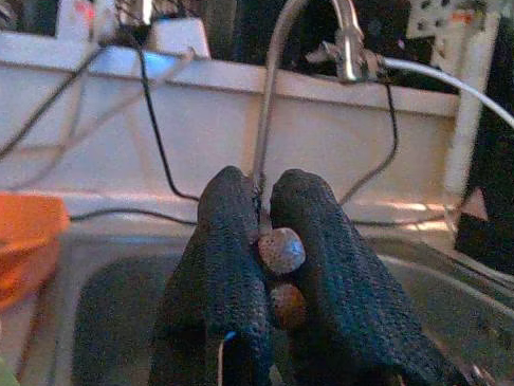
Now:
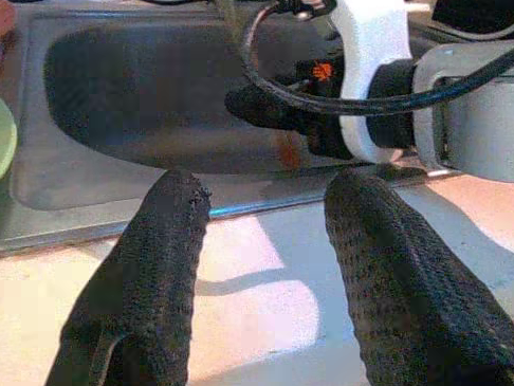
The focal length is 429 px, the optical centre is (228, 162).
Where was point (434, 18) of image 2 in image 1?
[456, 248]
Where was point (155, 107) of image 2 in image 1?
hidden
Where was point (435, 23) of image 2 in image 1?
[456, 254]
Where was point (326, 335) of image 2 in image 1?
out of view
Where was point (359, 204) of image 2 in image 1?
on the gripper
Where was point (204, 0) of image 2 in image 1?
hidden
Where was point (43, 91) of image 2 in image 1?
[73, 352]
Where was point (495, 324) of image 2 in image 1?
on the gripper
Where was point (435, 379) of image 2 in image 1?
on the gripper
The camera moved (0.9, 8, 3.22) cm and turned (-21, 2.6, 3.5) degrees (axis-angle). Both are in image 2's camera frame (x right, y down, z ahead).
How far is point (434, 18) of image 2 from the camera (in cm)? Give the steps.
Match in image 1: (456, 248)
Lens distortion: small
Without the rotation = (456, 248) rotated by (21, -2.6, -3.5) degrees = (431, 76)
Disparity in y = 76 - 18 = 58 px
Pixels from centre = 76 - 162 = -86 px
Depth = (focal length * move down - pixels from centre * move ahead) / disparity = (429 * 8 - (-86) * 3.22) / 58 = (3432 - (-276.92)) / 58 = 3708.92 / 58 = 63.9 cm
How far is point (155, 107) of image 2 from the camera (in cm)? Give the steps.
Match in image 1: hidden, so can't triangulate
Depth: about 55.9 cm
